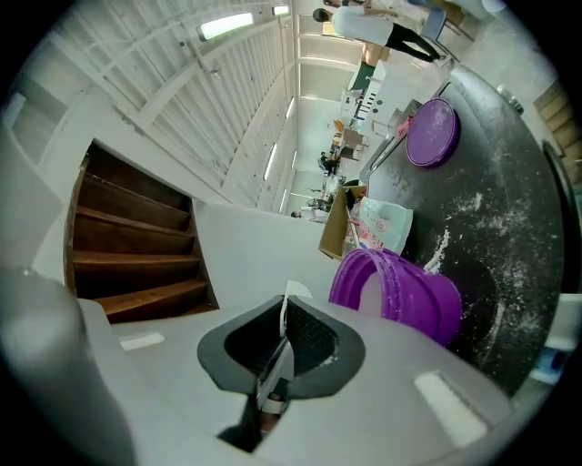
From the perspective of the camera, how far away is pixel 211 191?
65.97 inches

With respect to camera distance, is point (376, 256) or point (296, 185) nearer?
point (376, 256)

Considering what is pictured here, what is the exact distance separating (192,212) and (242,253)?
0.803m

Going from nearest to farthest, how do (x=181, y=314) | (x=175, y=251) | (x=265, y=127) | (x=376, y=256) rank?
(x=376, y=256), (x=181, y=314), (x=175, y=251), (x=265, y=127)

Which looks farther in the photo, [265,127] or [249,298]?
[265,127]

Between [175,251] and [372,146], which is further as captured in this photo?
[372,146]

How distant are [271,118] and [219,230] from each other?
11.470 ft

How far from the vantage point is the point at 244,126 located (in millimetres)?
2300

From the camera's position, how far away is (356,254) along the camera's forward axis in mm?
199

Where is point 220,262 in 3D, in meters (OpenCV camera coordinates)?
(-0.736, 0.364, 1.390)

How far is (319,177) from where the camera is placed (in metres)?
4.965

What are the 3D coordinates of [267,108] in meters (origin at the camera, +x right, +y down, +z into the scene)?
(-0.472, -2.773, 2.571)

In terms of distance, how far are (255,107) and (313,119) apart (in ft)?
8.376

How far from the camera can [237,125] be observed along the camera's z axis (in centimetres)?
209.8

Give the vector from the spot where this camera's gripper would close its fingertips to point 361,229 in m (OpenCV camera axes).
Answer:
(0.227, -0.051, 0.280)

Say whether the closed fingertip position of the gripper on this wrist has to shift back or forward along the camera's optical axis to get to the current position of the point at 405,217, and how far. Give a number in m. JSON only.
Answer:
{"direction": "forward", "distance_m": 0.130}

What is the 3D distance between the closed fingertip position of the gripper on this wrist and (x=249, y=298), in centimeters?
143.0

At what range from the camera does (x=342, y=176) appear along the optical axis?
479.8 cm

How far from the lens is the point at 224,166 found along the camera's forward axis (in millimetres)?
2133

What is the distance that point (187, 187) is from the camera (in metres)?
1.260

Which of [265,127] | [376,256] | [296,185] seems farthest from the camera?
[296,185]

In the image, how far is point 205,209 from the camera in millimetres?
1533

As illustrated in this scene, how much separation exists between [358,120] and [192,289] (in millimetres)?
3748

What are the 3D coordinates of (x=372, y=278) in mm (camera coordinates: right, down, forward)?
(152, 90, 219)

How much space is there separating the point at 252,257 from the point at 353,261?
1299 mm

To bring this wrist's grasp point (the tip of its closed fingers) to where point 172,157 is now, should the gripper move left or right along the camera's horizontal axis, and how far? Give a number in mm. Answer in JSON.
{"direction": "left", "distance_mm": 1055}

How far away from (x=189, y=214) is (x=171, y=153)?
0.712 meters
